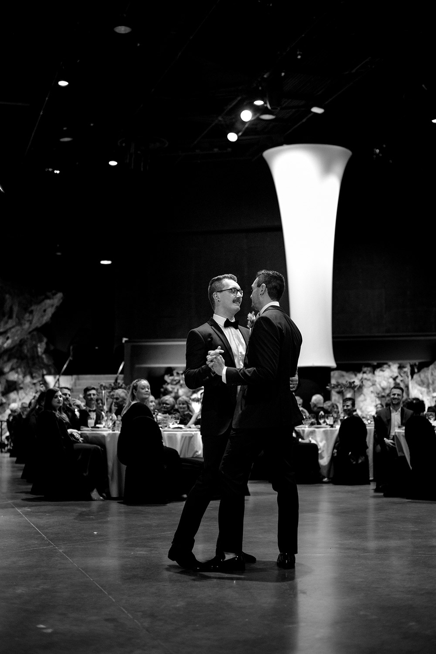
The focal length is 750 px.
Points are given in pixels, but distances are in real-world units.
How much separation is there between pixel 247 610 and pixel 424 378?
1145 cm

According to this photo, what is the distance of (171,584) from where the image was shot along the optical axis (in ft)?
11.4

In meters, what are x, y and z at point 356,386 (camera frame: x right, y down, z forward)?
(2.56, 1.10, 13.93)

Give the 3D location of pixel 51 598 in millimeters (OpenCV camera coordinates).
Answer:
(-714, 1165, 3232)

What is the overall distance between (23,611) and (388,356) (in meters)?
11.8

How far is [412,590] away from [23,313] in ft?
57.1

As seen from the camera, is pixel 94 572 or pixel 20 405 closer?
pixel 94 572

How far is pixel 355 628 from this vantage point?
2727 millimetres

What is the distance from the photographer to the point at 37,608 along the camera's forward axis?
120 inches

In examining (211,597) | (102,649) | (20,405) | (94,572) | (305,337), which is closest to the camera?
(102,649)

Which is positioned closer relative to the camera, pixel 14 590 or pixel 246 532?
pixel 14 590

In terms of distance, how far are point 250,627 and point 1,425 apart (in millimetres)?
16557

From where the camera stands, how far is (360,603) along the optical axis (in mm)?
3088

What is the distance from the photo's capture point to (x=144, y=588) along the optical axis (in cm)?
337

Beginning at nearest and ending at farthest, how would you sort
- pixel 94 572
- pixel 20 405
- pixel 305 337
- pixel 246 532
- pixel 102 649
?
1. pixel 102 649
2. pixel 94 572
3. pixel 246 532
4. pixel 305 337
5. pixel 20 405

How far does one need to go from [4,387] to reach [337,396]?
10.1m

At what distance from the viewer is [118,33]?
9031 millimetres

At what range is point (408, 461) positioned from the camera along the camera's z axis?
7535 mm

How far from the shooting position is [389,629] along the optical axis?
271 cm

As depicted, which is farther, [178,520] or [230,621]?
[178,520]

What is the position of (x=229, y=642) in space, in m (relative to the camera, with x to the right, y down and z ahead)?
(0.04, 1.07, 2.56)

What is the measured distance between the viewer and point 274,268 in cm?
1463

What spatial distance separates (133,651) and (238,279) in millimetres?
13017
